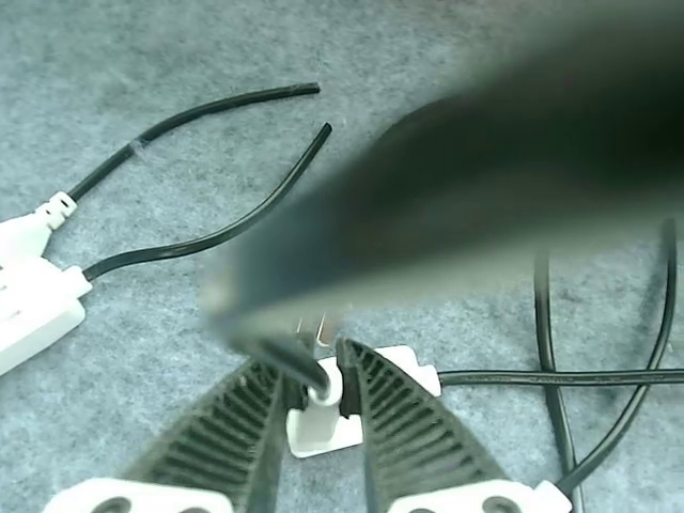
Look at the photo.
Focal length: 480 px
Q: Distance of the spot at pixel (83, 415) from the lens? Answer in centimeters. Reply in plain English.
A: Depth: 17.9cm.
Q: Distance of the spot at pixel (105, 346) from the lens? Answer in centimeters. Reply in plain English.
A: Depth: 18.9cm.
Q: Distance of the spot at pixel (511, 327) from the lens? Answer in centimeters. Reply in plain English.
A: Depth: 19.3cm.
